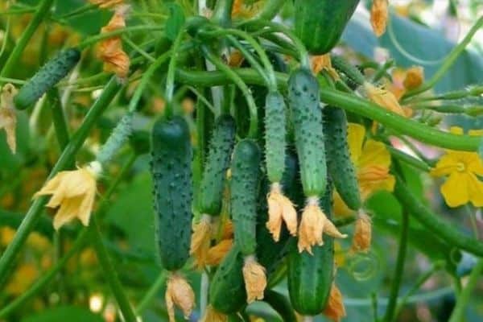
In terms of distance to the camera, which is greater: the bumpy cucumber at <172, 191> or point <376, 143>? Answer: point <376, 143>
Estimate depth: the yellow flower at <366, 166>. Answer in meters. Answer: 1.240
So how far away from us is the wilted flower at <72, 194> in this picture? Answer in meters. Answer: 1.070
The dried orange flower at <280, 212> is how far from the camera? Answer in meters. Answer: 1.049
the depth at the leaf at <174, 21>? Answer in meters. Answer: 1.118
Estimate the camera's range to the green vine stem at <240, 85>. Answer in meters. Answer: 1.067
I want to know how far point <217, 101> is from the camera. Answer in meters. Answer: 1.155
